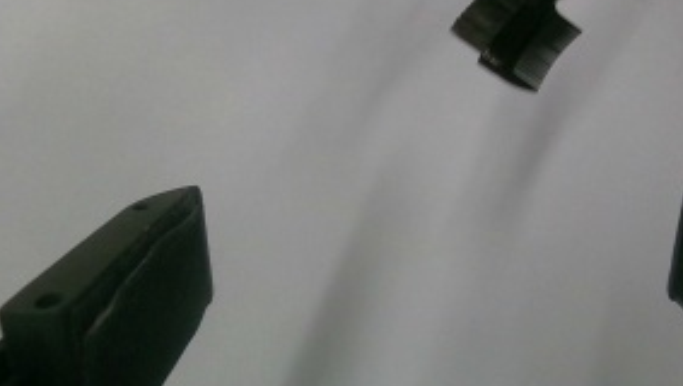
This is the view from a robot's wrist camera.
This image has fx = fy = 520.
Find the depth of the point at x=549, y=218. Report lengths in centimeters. Depth: 18 centimeters.
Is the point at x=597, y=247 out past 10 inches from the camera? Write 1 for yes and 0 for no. 0
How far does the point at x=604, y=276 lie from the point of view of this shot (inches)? About 7 inches from the camera.
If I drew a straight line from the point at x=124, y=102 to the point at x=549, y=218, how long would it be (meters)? About 0.16 meters, straight-line.
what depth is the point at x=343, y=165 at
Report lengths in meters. Looks like 0.19 meters.
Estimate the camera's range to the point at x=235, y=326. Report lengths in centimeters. Around 17 centimeters.
